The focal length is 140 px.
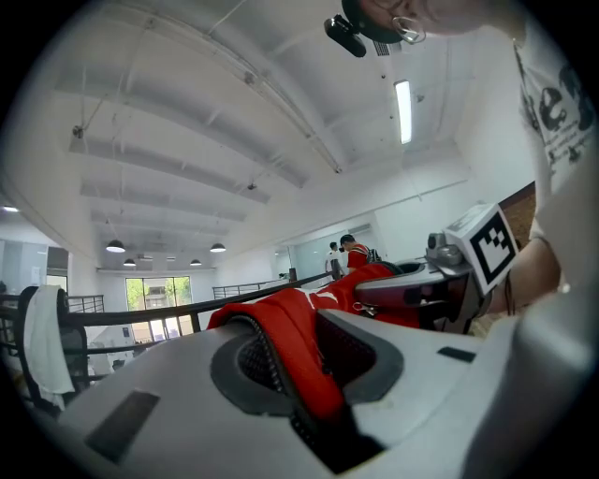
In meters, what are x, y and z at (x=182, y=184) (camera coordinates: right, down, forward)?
(-3.173, -1.491, 2.978)

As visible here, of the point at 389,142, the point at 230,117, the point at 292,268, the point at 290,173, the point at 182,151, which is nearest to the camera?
the point at 230,117

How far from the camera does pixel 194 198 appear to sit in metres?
3.674

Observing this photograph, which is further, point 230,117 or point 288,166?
point 288,166

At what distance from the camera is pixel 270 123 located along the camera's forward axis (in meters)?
2.107

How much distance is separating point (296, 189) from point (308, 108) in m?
2.513

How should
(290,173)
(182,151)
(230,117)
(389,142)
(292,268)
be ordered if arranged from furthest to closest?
(292,268) → (290,173) → (389,142) → (182,151) → (230,117)

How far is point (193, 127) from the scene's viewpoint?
1595 mm

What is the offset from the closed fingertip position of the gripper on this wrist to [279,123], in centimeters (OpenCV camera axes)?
(-41.7, -219.1, 203.1)

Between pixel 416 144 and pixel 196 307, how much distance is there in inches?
187.09

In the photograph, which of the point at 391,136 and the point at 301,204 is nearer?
the point at 391,136

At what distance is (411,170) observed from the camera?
2.566 m

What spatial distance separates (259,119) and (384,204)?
308.4 centimetres

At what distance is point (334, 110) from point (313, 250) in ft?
16.127

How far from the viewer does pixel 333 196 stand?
3.606 metres

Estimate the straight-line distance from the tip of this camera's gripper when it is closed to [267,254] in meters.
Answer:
5.072

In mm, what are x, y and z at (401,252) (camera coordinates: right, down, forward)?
(2223, 264, 2785)

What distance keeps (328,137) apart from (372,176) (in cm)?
144.2

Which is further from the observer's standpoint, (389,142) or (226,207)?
(226,207)

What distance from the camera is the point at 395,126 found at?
214.3cm

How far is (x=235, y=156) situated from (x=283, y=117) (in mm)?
1520

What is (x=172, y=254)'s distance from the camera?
5186mm

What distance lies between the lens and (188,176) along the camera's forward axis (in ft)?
8.883

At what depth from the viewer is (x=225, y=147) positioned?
86.74 inches

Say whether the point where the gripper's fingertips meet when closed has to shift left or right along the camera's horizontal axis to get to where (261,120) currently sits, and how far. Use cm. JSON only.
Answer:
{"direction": "left", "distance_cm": 71.5}

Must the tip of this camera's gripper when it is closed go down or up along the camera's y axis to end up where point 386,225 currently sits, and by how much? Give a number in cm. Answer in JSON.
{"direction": "up", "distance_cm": 38.7}

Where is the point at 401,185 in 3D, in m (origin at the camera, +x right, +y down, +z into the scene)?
(2.276, -1.246, 2.702)
